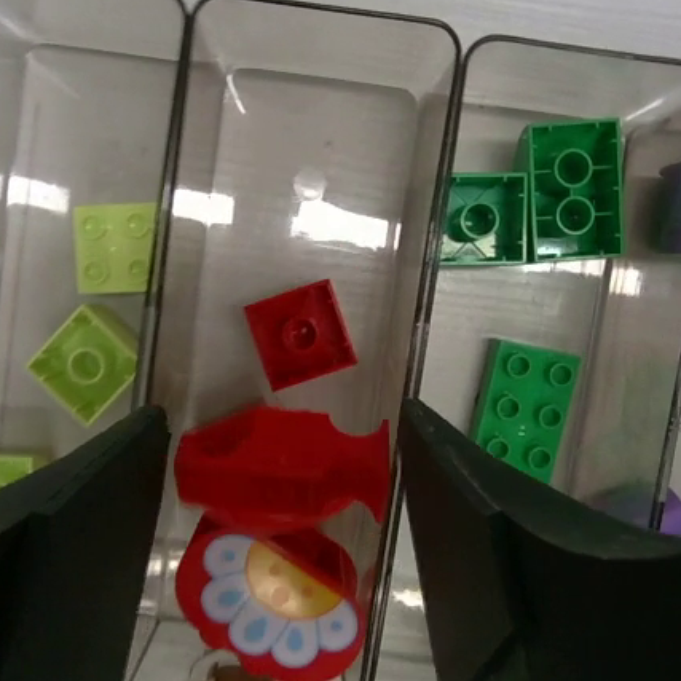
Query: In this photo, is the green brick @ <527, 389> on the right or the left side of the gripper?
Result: right
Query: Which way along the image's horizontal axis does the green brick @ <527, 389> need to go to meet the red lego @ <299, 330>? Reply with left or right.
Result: left
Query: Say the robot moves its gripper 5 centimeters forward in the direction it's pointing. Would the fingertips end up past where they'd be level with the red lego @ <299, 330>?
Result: no
